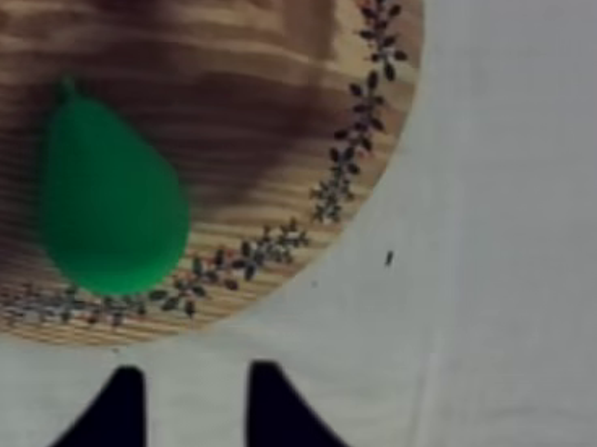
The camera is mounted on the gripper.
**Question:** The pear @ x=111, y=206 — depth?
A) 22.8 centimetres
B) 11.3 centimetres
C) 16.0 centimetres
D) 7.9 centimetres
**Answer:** A)

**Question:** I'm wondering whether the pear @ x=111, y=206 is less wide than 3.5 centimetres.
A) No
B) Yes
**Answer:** A)

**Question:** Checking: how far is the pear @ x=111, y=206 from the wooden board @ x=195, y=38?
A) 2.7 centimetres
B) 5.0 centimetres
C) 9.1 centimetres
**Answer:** C)

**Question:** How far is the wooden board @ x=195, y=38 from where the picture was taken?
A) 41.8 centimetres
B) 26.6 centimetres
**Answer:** B)

